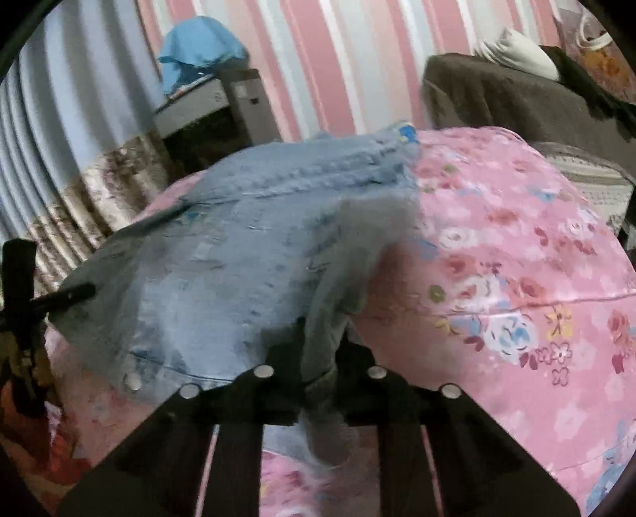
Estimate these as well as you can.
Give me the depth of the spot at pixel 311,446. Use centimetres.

Its depth is about 8.7 cm.

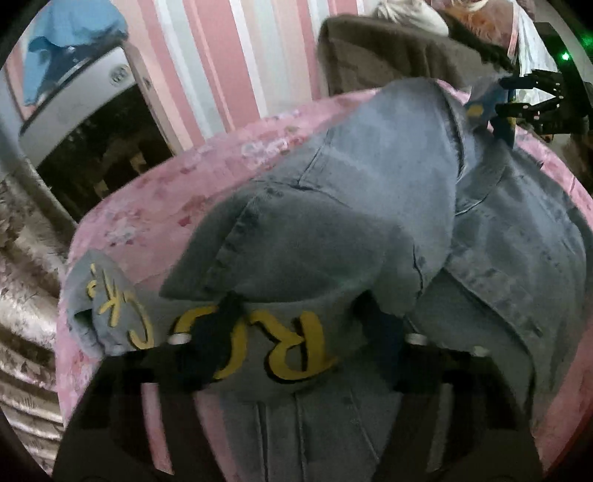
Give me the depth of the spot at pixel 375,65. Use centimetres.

Its depth is about 54.6 cm.

